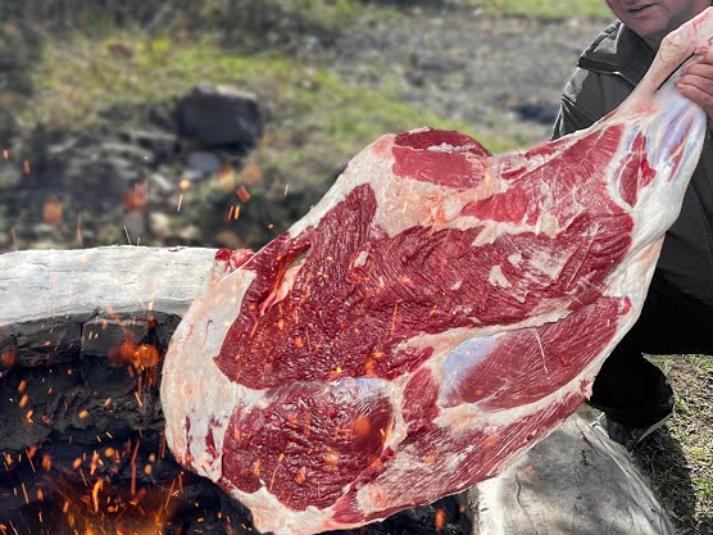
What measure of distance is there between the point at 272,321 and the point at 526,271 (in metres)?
0.48

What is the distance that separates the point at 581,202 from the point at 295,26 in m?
6.61

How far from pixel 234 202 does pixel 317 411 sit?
11.5 ft

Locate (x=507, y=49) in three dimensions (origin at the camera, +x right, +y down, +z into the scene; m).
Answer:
(1.14, -1.68, 8.82)

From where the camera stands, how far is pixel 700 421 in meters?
3.52

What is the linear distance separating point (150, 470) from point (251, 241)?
2.52m

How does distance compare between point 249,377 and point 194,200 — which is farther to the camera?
point 194,200

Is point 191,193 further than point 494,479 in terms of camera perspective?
Yes

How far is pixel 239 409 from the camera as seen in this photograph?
2.11 metres

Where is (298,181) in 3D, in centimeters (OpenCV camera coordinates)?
(-30, -44, 566)

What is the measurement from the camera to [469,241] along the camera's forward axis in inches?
78.8

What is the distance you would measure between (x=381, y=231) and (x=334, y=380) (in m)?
0.29

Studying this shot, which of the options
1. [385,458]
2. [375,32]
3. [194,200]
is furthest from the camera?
[375,32]

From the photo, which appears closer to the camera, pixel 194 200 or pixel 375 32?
pixel 194 200

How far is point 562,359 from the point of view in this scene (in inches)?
78.3

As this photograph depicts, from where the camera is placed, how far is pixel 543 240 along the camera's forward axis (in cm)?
196

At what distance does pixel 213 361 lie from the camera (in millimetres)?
2128

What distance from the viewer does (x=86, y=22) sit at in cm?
708

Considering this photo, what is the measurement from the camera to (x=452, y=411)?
6.51 ft

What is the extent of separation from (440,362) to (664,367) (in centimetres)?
204

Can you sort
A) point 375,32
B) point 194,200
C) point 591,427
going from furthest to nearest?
point 375,32, point 194,200, point 591,427

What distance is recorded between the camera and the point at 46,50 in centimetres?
660

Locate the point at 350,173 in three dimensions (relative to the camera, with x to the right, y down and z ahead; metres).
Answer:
(-0.01, -0.18, 2.11)
